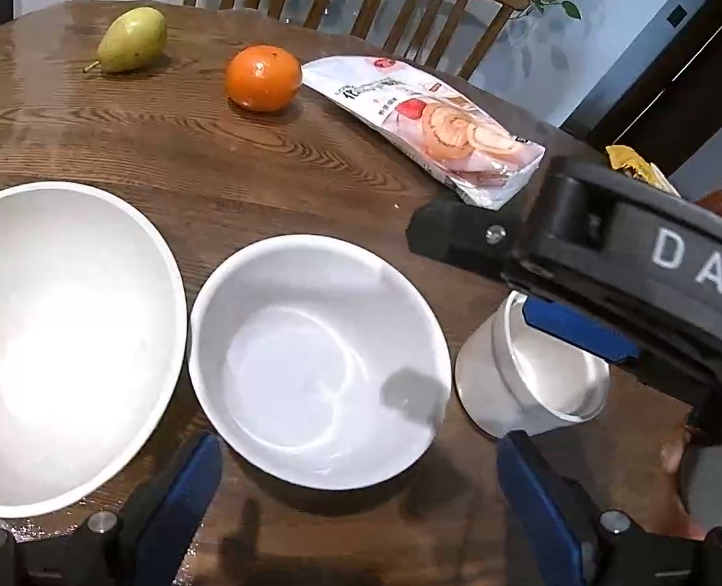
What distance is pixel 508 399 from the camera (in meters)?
0.20

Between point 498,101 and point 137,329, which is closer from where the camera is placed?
point 137,329

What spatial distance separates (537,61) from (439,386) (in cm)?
144.1

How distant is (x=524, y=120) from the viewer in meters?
0.53

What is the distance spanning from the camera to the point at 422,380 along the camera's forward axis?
18.7 centimetres

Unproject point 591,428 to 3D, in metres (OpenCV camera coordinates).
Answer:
(0.173, 0.099, 0.267)

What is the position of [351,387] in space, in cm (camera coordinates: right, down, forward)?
(-0.5, 4.8, 21.1)

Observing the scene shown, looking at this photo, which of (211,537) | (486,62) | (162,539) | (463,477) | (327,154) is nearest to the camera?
(162,539)

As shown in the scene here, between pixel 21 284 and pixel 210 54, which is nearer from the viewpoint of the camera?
pixel 21 284

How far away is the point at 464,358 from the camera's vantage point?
229mm

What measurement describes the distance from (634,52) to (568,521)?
348.9 centimetres

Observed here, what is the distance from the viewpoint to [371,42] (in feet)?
3.42

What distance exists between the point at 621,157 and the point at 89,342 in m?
0.69

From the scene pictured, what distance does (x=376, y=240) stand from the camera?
0.916 feet

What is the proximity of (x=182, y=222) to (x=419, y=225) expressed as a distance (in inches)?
6.49

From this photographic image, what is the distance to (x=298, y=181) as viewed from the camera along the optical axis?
282mm

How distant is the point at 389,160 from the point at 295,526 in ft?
0.91

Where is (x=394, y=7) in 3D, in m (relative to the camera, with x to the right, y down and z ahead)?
(0.090, -0.797, 0.963)

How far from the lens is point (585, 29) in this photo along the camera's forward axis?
1.05 metres

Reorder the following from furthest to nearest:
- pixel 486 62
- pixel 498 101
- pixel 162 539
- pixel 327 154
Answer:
1. pixel 486 62
2. pixel 498 101
3. pixel 327 154
4. pixel 162 539

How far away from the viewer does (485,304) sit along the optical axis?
28.8cm

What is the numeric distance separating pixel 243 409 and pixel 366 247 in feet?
0.44

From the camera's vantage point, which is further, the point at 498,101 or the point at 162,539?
the point at 498,101
